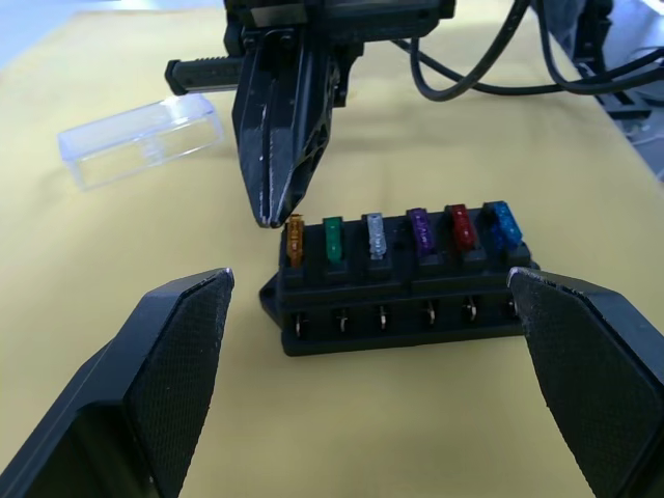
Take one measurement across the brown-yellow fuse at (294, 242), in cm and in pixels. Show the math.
Physical span ≈ 2.0 cm
Edge pixels: (294, 215), (294, 267)
Span in pixels = 267 − 215 = 52 px
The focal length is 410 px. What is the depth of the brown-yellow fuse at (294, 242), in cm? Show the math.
Distance = focal length × physical span / span in pixels = 410 × 2.0 / 52 = 15.8 cm
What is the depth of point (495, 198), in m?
0.208
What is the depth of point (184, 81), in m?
0.186
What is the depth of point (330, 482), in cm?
12.2
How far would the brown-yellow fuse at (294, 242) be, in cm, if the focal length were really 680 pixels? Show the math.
Distance = focal length × physical span / span in pixels = 680 × 2.0 / 52 = 26.2 cm
